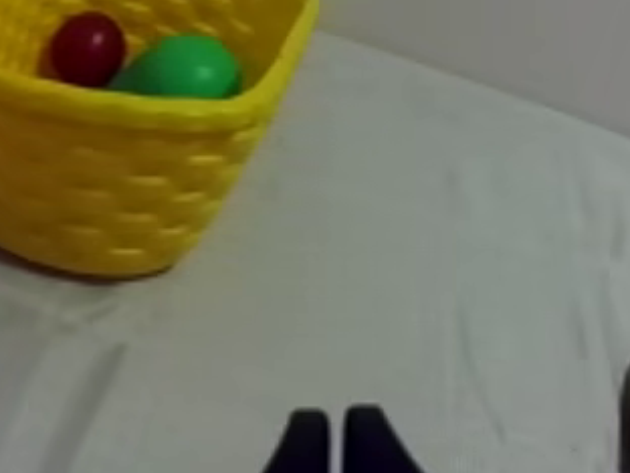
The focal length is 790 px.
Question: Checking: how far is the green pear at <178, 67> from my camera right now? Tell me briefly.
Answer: I'd say 0.411 m.

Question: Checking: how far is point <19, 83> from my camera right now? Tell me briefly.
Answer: I'd say 0.272 m.

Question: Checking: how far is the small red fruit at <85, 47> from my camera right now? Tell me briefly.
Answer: I'd say 0.443 m.

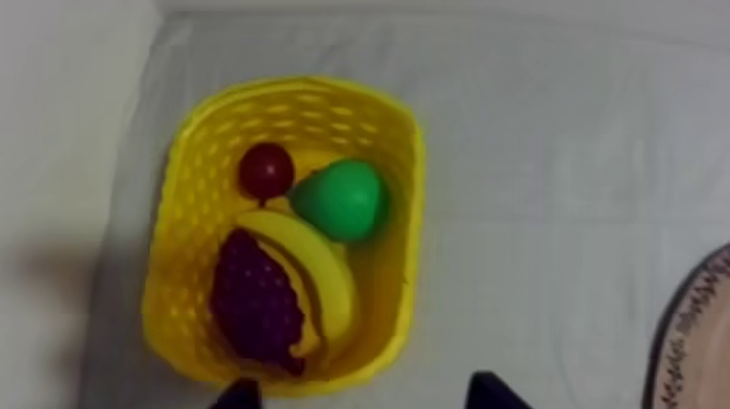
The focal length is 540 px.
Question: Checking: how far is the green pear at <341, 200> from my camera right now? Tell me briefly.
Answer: I'd say 0.413 m.

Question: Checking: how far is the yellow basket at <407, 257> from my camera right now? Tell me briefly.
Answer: I'd say 0.377 m.

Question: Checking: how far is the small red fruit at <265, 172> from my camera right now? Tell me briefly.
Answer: I'd say 0.439 m.

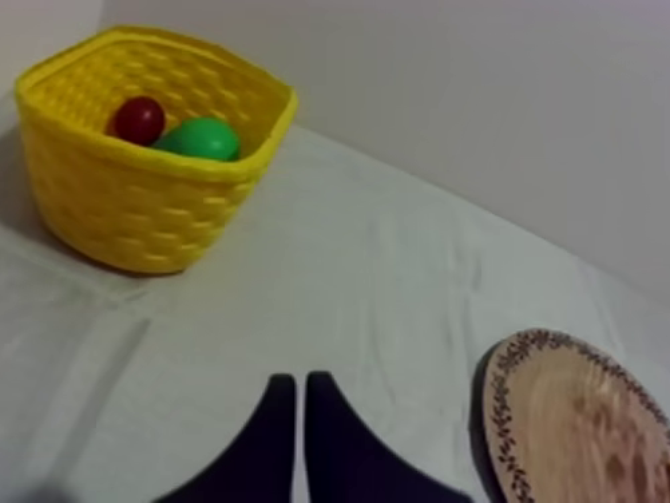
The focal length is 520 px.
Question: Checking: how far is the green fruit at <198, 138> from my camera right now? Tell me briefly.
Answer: I'd say 0.402 m.

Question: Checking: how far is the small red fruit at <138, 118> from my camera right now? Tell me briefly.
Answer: I'd say 0.426 m.

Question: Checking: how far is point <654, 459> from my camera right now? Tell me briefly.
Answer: I'd say 0.409 m.

